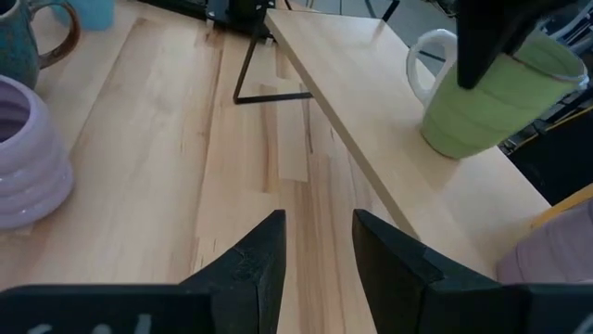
Q: How far forward, along the gripper's axis, is the green mug at pixel column 486, row 102 from the tips of the jaws, in mm?
A: 142 millimeters
Q: what correction lines the end effector up with the green mug at pixel column 486, row 102? horizontal and vertical
In mm, please.
A: right 140 millimeters / up 23 millimeters
